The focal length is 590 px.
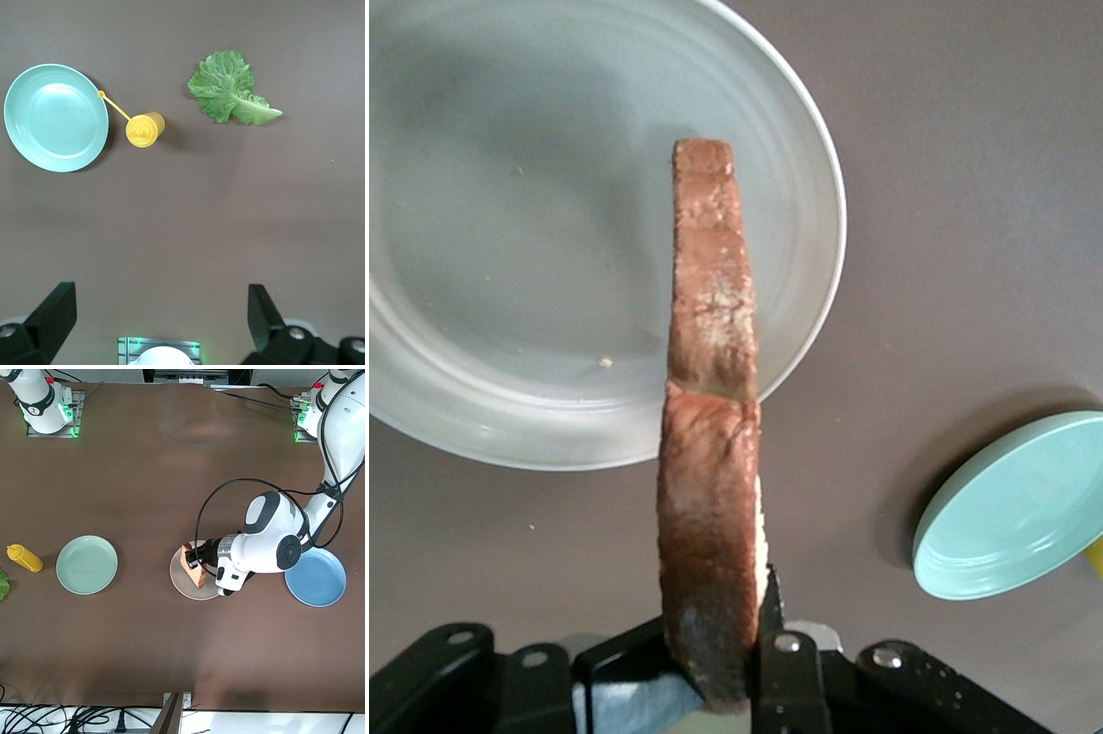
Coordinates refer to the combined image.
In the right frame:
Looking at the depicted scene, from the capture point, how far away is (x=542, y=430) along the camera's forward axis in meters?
0.269

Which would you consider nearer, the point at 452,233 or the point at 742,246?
the point at 742,246

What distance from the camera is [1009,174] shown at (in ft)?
0.882

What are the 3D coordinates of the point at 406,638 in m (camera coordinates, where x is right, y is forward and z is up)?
(-0.191, 0.353, -0.158)

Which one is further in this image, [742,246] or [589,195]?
[589,195]

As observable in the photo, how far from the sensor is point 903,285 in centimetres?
29.2

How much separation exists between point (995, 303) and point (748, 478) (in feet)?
0.858

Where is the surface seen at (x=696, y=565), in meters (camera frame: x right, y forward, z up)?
(-0.007, 0.103, -0.034)

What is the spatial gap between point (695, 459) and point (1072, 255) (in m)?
0.291

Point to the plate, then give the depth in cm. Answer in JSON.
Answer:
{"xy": [375, 399], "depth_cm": 22.8}

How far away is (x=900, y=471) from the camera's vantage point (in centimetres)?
38.6

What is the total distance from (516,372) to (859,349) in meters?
0.167

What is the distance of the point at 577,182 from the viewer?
0.216 meters

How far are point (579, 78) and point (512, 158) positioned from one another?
1.39 inches

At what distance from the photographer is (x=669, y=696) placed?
0.307ft

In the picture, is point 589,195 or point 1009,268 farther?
point 1009,268

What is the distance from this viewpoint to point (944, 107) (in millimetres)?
241

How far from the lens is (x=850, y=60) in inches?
8.70
